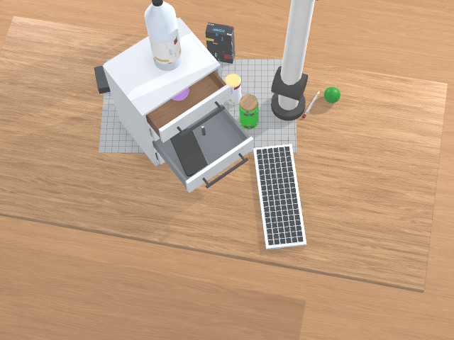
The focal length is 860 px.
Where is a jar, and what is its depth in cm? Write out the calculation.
Position in the image: (248, 111)
Endpoints: (239, 111), (257, 111)
Apparent size = 257 - 239 = 18 px
True size: about 6.1 cm
Distance = focal length * true size / apparent size = 860 * 6.1 / 18 = 291.4 cm
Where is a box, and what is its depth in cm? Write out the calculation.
Position in the image: (220, 42)
Endpoints: (206, 42), (234, 42)
Apparent size = 234 - 206 = 28 px
True size: about 9.9 cm
Distance = focal length * true size / apparent size = 860 * 9.9 / 28 = 304.1 cm
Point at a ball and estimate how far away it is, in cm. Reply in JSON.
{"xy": [332, 95], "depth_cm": 292.0}
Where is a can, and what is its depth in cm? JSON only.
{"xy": [234, 88], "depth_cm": 286.6}
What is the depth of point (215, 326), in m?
3.47
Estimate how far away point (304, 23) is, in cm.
256.3
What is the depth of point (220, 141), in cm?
280.6
